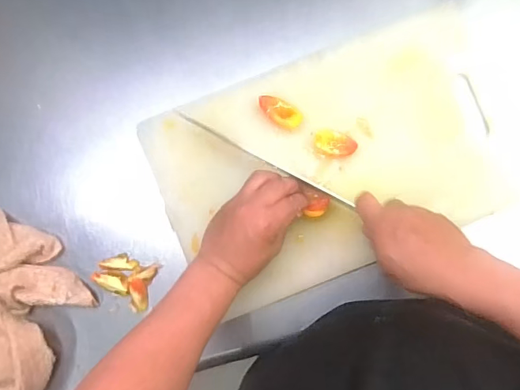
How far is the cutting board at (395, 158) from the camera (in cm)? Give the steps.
Edges: (172, 229), (481, 107)
Physical size ≈ 38.7 cm
Apparent size = √((481 - 172)² + (229 - 107)²) = 332 px
Focal length ≈ 450 px
Distance = focal length × physical size / apparent size = 450 × 38.7 / 332 = 52.5 cm
